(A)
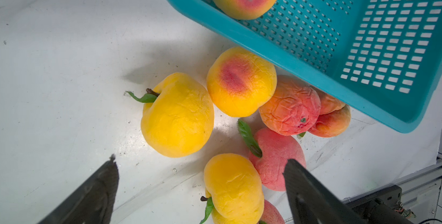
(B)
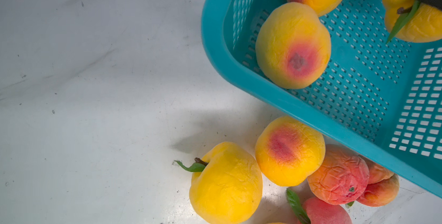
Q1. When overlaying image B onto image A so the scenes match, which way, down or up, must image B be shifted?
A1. up

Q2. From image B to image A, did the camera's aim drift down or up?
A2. down

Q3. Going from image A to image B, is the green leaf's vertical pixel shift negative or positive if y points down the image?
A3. positive

